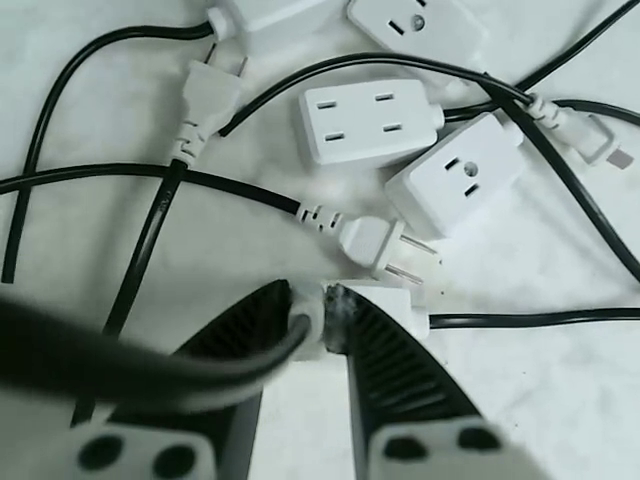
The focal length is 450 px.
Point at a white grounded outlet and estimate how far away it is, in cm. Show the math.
Location: (465, 175)
Edge pixels: (403, 218), (508, 141)
Size in the image = √((508 - 403)² + (218 - 141)²) = 130 px
Real size ≈ 5.2 cm
Distance from the camera = focal length × real size / size in the image = 450 × 5.2 / 130 = 18.0 cm
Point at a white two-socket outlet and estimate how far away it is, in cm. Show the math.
Location: (370, 122)
Edge pixels: (367, 81), (378, 165)
Size in the image = √((378 - 367)² + (165 - 81)²) = 85 px
Real size ≈ 3.2 cm
Distance from the camera = focal length × real size / size in the image = 450 × 3.2 / 85 = 16.9 cm
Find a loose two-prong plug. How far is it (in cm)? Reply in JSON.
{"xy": [385, 245], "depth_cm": 17.6}
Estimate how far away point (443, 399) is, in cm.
8.8
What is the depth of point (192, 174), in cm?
16.8
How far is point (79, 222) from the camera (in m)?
0.164
